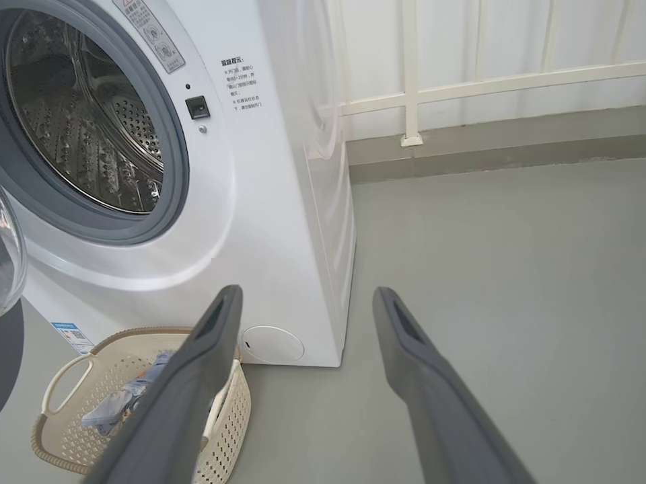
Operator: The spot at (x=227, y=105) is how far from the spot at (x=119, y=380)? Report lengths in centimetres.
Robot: It's about 51.1 centimetres.
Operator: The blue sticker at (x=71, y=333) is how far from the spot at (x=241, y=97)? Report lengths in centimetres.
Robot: It's about 61.9 centimetres.
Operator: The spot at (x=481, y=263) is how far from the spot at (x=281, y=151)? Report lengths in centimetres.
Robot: It's about 57.3 centimetres.
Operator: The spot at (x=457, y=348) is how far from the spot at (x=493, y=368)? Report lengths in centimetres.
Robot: It's about 5.9 centimetres.
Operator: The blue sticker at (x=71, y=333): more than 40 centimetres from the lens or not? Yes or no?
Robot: Yes.
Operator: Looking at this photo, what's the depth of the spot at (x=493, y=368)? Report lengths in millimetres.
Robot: It's roughly 541 millimetres from the lens.
